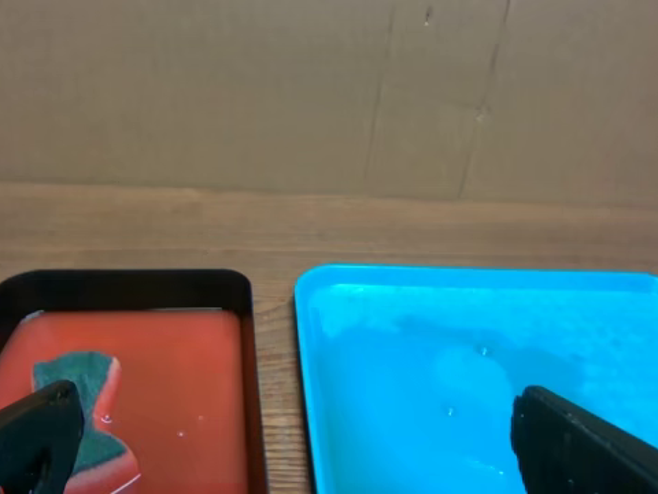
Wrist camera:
Which is farther out, the surface at (310, 449) or the surface at (248, 102)?
Options: the surface at (248, 102) | the surface at (310, 449)
the surface at (248, 102)

The surface at (310, 449) is how far from the surface at (355, 308)?
Options: 15.8 cm | 39.7 cm | 63.0 cm | 25.0 cm
15.8 cm

In this picture, how far from the camera is the surface at (450, 103)?
Options: 12.9 cm | 60.4 cm | 27.9 cm | 130.8 cm
60.4 cm

Need depth of the surface at (270, 51) from the camera.
Options: 54.0 cm | 112.2 cm
54.0 cm

From where this photo was taken, how far away is the surface at (220, 198)?
Options: 81.8 cm | 58.0 cm
58.0 cm

Estimate the camera's range to the surface at (226, 257).
Options: 69.7 cm | 19.5 cm | 45.6 cm | 29.8 cm
45.6 cm

What's the straight distance from the surface at (220, 198) over to the surface at (248, 102)?
Options: 49.0 cm | 31.4 cm | 12.9 cm | 20.1 cm
12.9 cm

Would you say the surface at (355, 308) sits under 60 cm away from the camera?
Options: No | Yes
Yes

